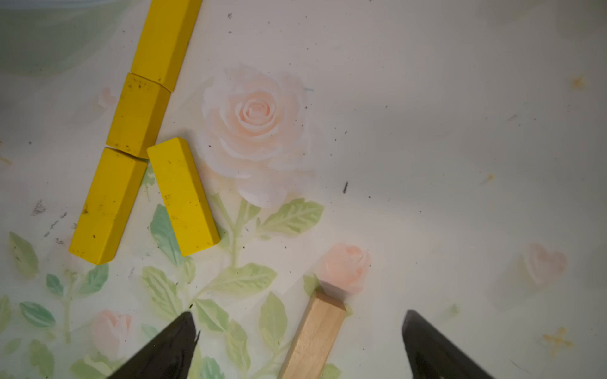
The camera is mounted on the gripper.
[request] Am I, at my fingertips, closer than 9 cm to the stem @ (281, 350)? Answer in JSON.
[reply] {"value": false}
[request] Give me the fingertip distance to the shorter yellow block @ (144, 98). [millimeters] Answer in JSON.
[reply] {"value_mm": 202}
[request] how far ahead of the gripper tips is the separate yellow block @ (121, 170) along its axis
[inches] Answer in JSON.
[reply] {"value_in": 4.2}
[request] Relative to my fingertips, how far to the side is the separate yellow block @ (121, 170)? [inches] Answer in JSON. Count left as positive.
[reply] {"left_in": 5.9}
